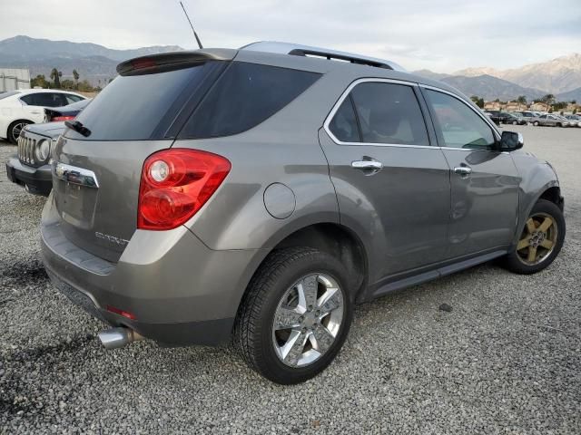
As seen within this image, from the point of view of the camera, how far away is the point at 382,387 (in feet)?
8.35

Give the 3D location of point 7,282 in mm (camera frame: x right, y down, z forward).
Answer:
(-2212, 508, 3674)

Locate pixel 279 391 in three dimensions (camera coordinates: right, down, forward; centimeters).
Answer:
(-6, 92, 249)

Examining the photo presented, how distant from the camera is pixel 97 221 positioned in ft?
7.48

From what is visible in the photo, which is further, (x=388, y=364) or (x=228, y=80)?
(x=388, y=364)

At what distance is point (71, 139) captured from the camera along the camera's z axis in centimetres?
260

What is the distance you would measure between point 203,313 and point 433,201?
5.61ft

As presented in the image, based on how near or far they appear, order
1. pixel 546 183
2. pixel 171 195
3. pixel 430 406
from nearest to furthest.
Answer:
pixel 171 195 → pixel 430 406 → pixel 546 183

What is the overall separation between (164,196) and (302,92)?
976 mm

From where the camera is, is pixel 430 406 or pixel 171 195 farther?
pixel 430 406

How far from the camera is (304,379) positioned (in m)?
2.53

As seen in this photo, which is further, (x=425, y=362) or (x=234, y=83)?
(x=425, y=362)

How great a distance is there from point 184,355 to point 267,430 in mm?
795

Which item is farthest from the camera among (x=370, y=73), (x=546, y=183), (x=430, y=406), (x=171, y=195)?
(x=546, y=183)

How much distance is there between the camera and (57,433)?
6.85 ft

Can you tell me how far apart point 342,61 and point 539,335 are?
2257mm

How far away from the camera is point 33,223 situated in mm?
5348

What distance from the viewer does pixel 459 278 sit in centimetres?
420

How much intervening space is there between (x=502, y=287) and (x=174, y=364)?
2825 millimetres

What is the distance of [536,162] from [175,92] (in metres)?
3.33

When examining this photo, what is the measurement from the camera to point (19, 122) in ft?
39.9

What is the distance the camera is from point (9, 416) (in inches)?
85.4

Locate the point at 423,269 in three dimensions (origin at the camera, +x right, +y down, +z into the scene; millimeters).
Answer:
(908, 356, 3207)
